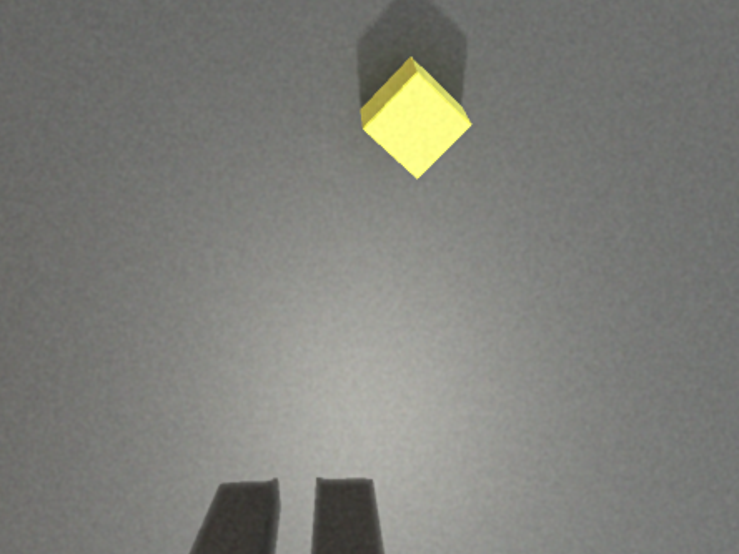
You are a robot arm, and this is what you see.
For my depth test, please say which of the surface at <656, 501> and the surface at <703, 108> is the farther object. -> The surface at <656, 501>.
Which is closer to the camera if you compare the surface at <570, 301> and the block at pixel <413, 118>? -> The block at pixel <413, 118>.
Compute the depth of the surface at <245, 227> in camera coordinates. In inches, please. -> 13.7 inches.
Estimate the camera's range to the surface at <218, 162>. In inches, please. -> 13.2 inches.
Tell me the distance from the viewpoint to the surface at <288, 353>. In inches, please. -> 14.7 inches.
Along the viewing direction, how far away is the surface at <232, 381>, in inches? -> 14.9 inches.
